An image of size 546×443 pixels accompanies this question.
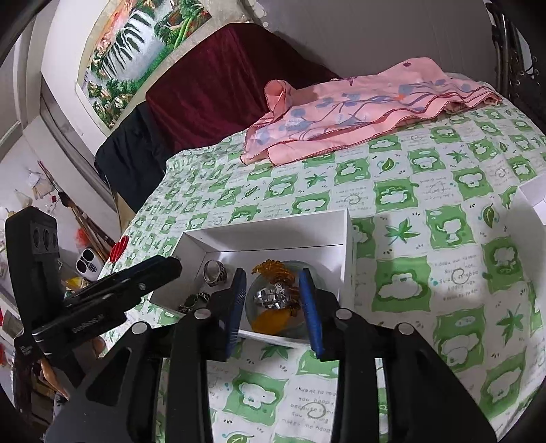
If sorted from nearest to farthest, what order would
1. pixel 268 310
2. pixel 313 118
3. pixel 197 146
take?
pixel 268 310, pixel 313 118, pixel 197 146

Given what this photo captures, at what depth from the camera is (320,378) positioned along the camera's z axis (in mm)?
112

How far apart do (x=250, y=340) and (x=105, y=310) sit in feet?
0.384

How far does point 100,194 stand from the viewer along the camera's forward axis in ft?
6.610

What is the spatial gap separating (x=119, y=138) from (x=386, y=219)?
108.6 centimetres

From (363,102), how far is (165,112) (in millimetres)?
586

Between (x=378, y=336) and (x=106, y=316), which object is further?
(x=106, y=316)

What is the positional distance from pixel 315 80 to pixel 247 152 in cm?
37.3

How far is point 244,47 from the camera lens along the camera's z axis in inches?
13.63

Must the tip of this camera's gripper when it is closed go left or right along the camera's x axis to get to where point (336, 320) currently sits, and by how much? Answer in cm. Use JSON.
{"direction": "right", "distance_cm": 2.5}

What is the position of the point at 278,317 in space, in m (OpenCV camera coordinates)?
(0.005, 0.069, 0.141)

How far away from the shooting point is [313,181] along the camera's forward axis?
0.834ft

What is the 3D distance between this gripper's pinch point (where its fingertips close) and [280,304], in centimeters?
2.9

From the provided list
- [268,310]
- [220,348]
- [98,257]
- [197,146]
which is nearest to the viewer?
[220,348]

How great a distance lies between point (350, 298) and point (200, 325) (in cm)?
9.7

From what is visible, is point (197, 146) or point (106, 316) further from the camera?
point (197, 146)

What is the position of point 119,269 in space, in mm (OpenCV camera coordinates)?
(-342, 103, 372)

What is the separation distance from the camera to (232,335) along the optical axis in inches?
2.92

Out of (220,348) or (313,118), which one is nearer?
(220,348)

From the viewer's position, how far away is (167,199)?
1.562 ft

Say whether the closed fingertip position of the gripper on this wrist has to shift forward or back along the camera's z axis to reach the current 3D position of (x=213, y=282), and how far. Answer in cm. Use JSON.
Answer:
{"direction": "forward", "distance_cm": 8.5}

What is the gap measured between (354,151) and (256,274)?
0.653ft

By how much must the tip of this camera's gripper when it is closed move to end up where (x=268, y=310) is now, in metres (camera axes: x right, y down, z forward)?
(-0.004, 0.029, 0.019)

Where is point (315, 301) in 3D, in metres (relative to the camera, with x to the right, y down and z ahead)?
(0.020, 0.036, 0.089)

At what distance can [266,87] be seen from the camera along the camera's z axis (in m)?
0.418

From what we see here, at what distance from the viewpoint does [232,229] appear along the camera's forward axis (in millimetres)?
202

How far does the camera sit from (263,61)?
0.394m
